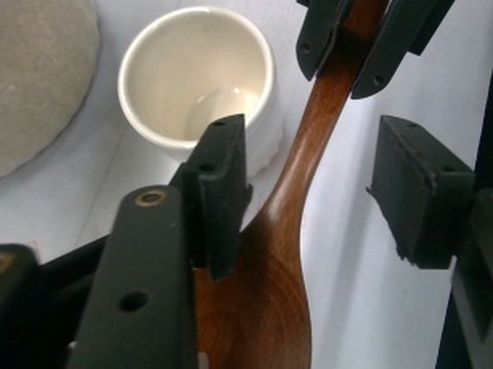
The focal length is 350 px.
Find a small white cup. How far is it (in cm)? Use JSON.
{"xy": [198, 68], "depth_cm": 17.7}
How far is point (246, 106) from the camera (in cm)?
20.2
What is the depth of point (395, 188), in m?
0.098
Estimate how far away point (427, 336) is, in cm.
17.4
